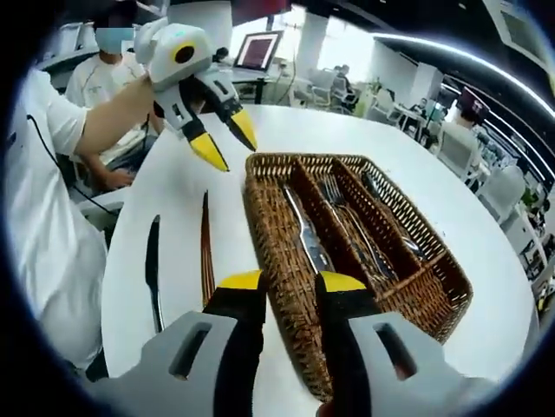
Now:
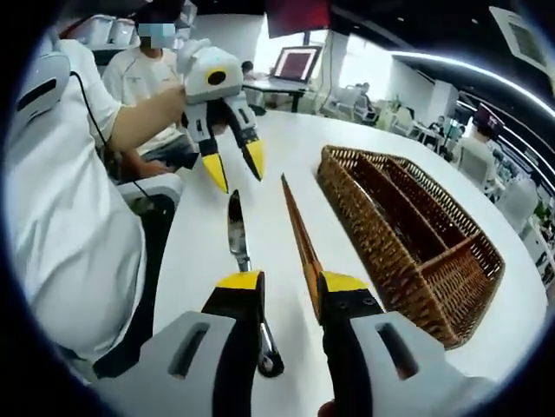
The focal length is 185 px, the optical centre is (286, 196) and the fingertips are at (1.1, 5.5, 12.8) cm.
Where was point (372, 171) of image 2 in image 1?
[310, 180]
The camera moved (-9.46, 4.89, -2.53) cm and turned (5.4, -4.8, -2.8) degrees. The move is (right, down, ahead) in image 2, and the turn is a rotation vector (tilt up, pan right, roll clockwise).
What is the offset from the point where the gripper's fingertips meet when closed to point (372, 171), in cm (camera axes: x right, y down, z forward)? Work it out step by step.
Match in image 1: (310, 180)
Lens distortion: too large to triangulate
Depth by eye: about 29.4 cm
Right of the camera: about 14.8 cm
Down from the camera: about -4.2 cm
From the fingertips = (right, down, depth) - fingertips = (14.8, -4.2, 29.4) - (1.1, 5.5, 12.8) = (13.7, -9.7, 16.6) cm
Between the fingers? no
